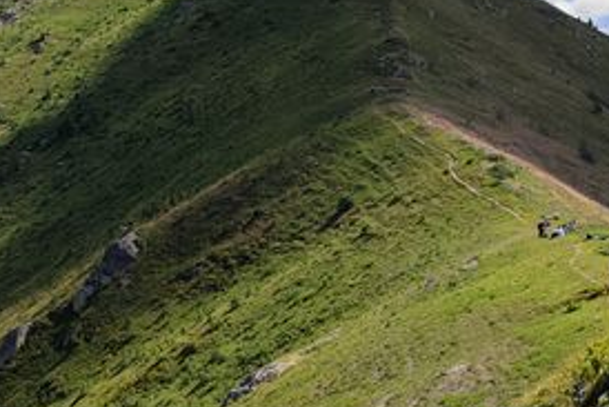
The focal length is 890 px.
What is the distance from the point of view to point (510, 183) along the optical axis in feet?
187

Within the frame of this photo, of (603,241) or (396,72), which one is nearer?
(603,241)

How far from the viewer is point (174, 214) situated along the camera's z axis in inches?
2644

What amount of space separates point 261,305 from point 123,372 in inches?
380

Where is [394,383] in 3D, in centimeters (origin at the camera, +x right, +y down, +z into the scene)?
(326, 671, 3468)

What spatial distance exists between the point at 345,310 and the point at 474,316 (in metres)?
11.2

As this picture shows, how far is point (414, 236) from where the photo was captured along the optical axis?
2103 inches

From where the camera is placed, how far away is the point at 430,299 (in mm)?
42248

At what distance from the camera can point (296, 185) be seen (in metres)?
63.2

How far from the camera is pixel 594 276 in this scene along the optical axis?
3816 centimetres

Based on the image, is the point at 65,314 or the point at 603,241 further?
the point at 65,314

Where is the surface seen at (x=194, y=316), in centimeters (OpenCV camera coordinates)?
(-697, 711, 5618)

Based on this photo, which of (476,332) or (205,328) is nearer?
(476,332)

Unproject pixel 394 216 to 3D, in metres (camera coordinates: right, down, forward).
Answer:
(5.38, 0.78, 56.14)

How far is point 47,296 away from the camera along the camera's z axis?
71.1m

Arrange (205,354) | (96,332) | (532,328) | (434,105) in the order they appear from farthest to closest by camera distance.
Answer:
1. (434,105)
2. (96,332)
3. (205,354)
4. (532,328)

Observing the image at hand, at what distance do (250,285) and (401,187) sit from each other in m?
11.7

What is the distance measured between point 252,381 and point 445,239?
1458 cm

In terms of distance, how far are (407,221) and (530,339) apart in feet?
72.9

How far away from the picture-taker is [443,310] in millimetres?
39796

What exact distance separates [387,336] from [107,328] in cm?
2663

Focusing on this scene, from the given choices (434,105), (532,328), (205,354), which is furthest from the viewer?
(434,105)

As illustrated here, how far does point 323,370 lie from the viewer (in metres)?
39.8
